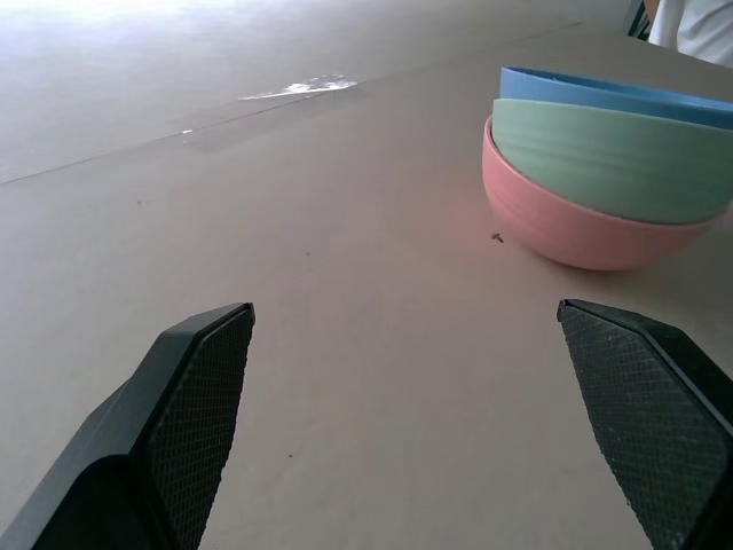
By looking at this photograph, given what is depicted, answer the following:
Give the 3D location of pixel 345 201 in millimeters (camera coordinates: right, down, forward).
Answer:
(-13, -47, 282)

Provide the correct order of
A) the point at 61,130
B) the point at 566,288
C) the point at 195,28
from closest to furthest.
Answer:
the point at 566,288 < the point at 61,130 < the point at 195,28

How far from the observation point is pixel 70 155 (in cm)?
28.9

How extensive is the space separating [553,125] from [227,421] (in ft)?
0.63

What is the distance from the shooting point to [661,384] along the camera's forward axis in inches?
2.67

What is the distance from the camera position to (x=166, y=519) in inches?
2.47

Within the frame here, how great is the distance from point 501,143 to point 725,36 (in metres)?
1.02

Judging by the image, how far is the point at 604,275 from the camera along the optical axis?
9.99 inches

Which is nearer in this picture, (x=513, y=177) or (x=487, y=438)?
(x=487, y=438)

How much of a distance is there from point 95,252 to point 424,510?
198 mm

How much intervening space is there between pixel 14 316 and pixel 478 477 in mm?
207

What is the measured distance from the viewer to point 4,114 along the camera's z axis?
0.32 m

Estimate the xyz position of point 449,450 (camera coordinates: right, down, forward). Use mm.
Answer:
(32, 68, 174)

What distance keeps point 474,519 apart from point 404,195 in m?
0.19

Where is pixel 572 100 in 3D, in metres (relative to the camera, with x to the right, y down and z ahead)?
(0.091, -0.078, 0.197)

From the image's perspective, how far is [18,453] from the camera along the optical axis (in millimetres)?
156

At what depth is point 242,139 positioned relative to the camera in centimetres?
32.4

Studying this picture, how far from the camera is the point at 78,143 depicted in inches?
11.81

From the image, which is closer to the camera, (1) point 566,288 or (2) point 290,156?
(1) point 566,288

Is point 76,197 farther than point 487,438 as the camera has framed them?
Yes

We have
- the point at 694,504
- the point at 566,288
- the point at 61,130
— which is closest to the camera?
the point at 694,504

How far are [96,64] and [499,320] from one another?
1.351ft

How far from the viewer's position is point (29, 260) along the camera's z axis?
22.0cm
